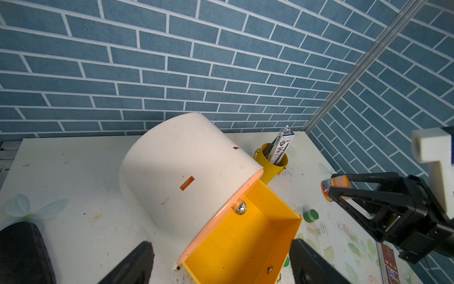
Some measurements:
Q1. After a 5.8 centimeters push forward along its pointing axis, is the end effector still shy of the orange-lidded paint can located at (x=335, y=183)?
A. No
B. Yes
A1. B

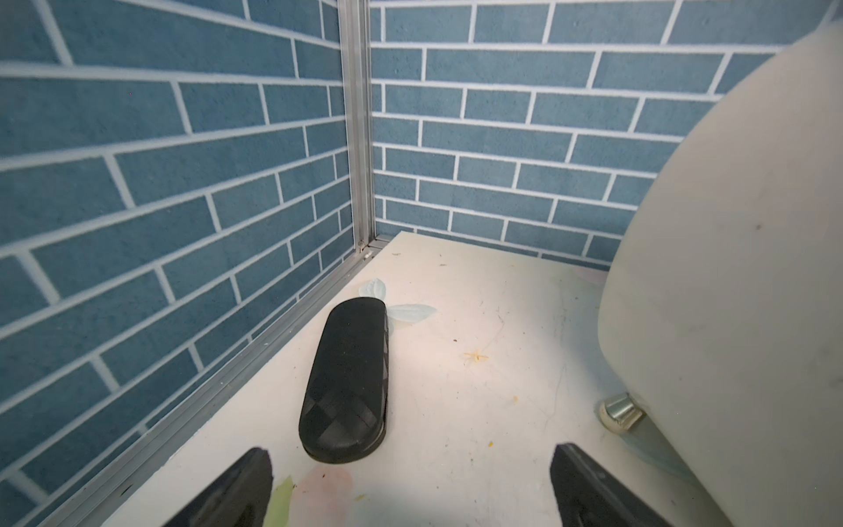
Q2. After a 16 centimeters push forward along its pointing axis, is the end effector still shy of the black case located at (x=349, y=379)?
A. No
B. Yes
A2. A

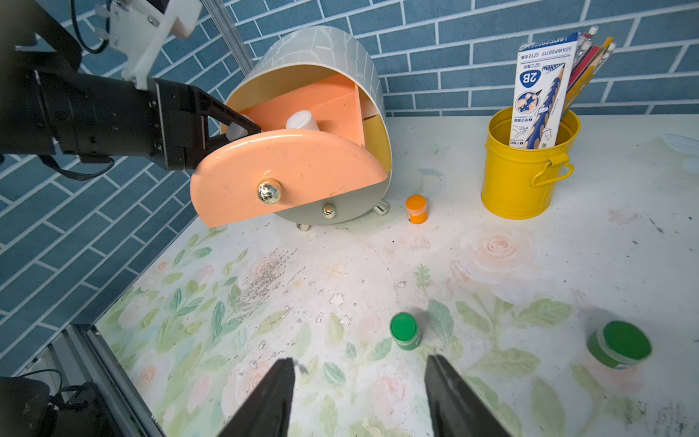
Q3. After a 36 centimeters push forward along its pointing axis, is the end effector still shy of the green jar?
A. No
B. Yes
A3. A

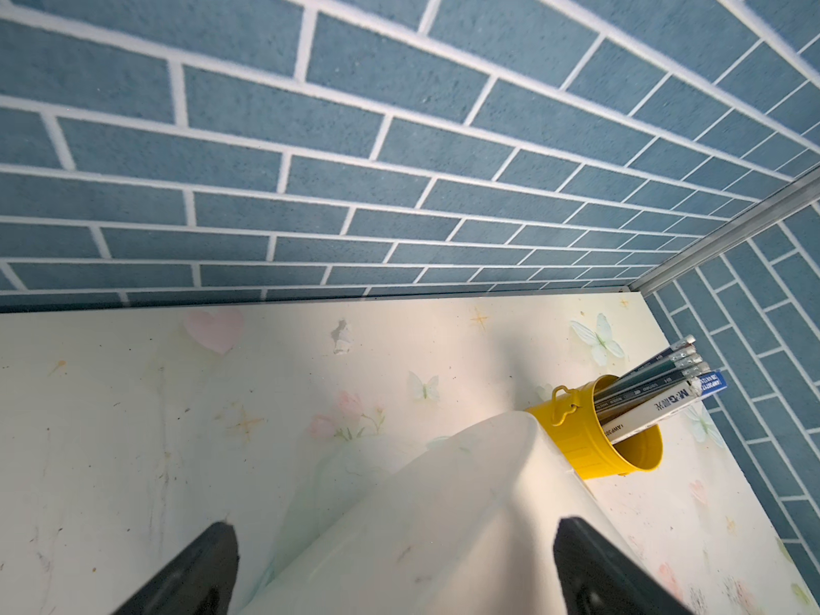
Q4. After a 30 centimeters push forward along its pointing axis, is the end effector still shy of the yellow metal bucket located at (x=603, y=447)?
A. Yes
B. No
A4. B

